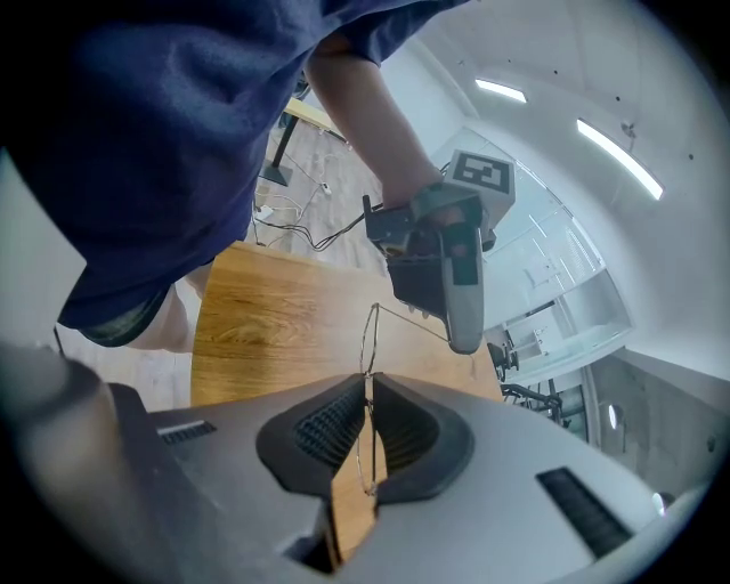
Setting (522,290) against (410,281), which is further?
(522,290)

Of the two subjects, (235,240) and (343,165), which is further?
(343,165)

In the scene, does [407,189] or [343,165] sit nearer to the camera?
[407,189]

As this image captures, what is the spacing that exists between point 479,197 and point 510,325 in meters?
5.80

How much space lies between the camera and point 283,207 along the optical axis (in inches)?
57.75

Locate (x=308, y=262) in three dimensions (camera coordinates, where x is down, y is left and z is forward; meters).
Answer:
(-0.057, 0.126, 0.348)

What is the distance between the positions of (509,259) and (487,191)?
3167 mm

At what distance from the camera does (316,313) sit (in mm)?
308

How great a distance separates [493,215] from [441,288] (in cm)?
9.1

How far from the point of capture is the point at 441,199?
13.1 centimetres

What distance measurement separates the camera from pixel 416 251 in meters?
0.18

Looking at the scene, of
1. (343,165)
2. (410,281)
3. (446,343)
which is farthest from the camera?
(343,165)

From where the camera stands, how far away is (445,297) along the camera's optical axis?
13.9cm

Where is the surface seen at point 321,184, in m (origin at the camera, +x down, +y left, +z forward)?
(-1.372, 0.621, 1.996)

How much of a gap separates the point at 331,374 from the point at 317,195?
2.09 metres

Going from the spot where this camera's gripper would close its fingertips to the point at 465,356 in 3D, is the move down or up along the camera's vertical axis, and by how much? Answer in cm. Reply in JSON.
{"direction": "down", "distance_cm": 19.1}

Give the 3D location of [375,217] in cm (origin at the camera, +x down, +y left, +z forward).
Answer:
(-7.7, -0.7, 17.6)

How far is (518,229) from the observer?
7.412 feet

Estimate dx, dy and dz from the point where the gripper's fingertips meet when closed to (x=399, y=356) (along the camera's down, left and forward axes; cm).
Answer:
(10.0, -7.7, 27.2)

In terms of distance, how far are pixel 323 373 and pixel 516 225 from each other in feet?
11.41

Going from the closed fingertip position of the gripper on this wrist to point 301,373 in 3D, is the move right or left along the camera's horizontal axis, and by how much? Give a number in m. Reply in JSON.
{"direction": "left", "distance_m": 0.096}

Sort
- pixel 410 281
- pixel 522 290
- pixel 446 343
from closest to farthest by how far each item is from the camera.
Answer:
pixel 410 281 → pixel 446 343 → pixel 522 290

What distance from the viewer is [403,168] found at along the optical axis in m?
0.15

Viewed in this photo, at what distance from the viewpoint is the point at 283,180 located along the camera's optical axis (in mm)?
1587

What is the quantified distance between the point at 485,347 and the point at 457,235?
2.700 feet

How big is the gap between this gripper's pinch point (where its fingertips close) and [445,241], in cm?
12.6

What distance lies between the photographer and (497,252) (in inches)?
99.43
